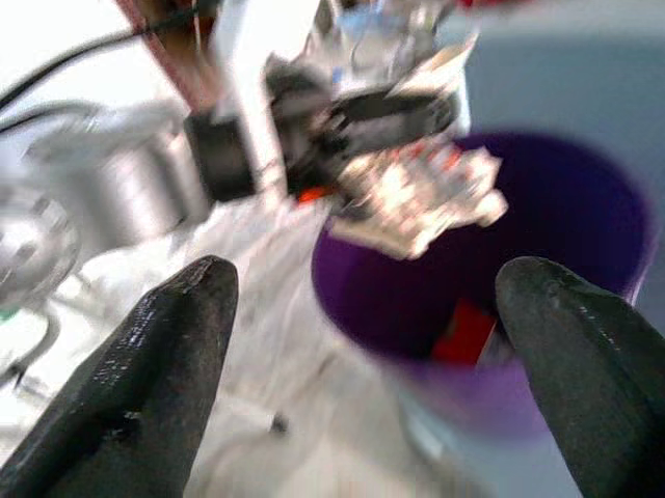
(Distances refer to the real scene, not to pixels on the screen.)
From the point at (16, 197) to the point at (270, 454) it is 88.0 centimeters.
The actual distance between the point at (183, 136) and the point at (424, 469) is close to 83.5 centimeters.
With the point at (242, 464) set to zero depth, the point at (299, 331) sits at 16.9 centimeters.
The image puts the point at (16, 197) at a depth of 16.4 centimeters.
The point at (424, 469) and the point at (183, 136) differ in depth, and the closer of them is the point at (183, 136).
